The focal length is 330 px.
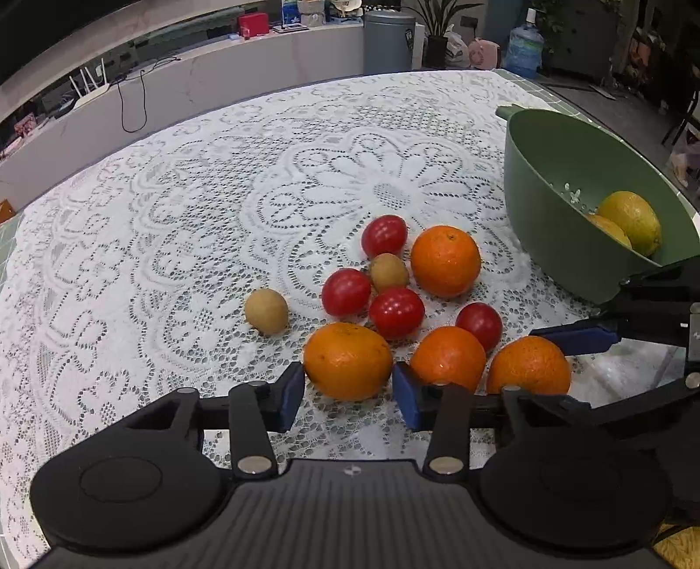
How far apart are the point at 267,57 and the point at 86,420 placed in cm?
163.0

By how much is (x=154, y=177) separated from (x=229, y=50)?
131.3cm

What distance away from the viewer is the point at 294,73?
4.454 ft

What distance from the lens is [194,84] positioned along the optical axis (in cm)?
116.2

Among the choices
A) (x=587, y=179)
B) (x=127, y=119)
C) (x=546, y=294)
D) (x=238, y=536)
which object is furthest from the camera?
(x=127, y=119)

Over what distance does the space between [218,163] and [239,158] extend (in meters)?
0.024

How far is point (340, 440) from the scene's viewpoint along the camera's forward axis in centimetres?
16.2

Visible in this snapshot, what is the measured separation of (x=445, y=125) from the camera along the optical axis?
0.355 meters

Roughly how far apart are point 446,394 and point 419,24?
6.803 feet

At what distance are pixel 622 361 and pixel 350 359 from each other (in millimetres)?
211

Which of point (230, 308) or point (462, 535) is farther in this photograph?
point (230, 308)

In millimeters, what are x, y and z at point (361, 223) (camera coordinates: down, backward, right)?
(-54, -253, 8)

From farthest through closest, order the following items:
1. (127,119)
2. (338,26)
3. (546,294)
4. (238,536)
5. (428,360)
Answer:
(338,26) > (127,119) > (546,294) > (428,360) > (238,536)

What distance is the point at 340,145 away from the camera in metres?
0.318

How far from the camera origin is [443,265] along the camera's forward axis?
18.9 cm

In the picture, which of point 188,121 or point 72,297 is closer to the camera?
point 72,297

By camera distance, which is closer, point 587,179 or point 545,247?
point 545,247

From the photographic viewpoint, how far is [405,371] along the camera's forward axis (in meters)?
0.133

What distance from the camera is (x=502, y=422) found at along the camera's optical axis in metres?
0.086

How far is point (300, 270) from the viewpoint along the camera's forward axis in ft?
0.741

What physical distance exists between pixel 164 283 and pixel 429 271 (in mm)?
190

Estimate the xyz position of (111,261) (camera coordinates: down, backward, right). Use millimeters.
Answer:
(-27, -234, -214)

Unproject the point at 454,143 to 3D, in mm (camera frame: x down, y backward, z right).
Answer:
(-168, -328, 116)
